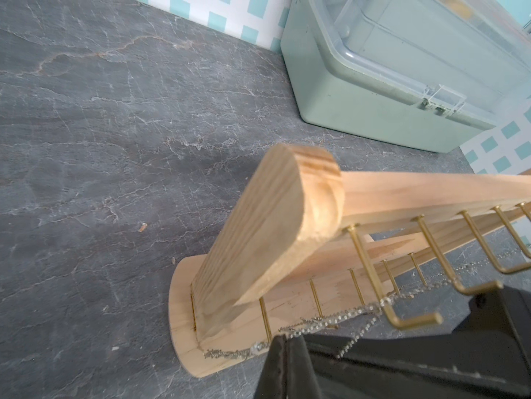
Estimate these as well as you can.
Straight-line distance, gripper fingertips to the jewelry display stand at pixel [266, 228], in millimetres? 53
